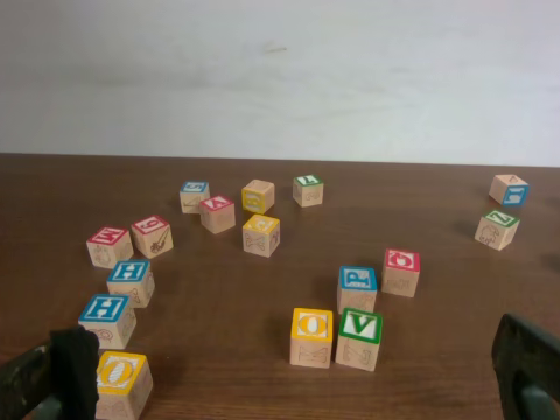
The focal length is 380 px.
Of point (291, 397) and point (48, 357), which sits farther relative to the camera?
point (291, 397)

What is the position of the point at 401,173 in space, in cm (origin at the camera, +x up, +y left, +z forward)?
(5.7, -18.9, 58.3)

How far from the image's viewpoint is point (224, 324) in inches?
12.56

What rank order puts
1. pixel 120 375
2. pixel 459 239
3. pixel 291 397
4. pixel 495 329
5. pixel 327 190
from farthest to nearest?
pixel 327 190 → pixel 459 239 → pixel 495 329 → pixel 291 397 → pixel 120 375

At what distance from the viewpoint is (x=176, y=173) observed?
580mm

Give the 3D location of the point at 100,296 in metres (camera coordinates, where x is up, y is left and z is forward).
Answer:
(-0.070, 0.143, 0.303)

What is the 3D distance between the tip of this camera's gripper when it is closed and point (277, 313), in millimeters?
243

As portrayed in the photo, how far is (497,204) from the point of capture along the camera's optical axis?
19.69 inches

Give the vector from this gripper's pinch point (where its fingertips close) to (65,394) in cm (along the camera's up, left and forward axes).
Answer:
(-0.7, 4.7, -1.2)

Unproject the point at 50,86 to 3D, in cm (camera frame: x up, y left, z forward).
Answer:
(19.2, 35.7, 59.0)

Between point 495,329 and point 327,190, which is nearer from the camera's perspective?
point 495,329

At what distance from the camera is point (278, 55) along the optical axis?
0.55 m

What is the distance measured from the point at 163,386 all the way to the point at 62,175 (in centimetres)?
43.1

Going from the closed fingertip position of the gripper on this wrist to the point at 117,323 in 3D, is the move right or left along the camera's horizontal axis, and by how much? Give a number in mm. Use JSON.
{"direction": "left", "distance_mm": 121}

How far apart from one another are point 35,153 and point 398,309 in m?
0.64

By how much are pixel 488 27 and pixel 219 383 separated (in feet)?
1.82

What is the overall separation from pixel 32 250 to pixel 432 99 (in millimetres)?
560

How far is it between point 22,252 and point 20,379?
407 millimetres

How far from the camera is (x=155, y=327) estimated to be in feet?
1.04

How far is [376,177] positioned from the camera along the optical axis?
57.0 cm

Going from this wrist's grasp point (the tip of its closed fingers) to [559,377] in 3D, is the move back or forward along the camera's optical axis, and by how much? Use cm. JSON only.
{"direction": "back", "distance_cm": 2.5}

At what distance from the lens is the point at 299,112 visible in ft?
1.92

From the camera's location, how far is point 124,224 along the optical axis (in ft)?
1.49

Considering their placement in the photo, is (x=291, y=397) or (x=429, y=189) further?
(x=429, y=189)

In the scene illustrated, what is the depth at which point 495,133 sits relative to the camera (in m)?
0.58

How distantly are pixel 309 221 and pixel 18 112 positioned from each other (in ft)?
1.70

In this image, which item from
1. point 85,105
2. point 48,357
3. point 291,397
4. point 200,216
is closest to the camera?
point 48,357
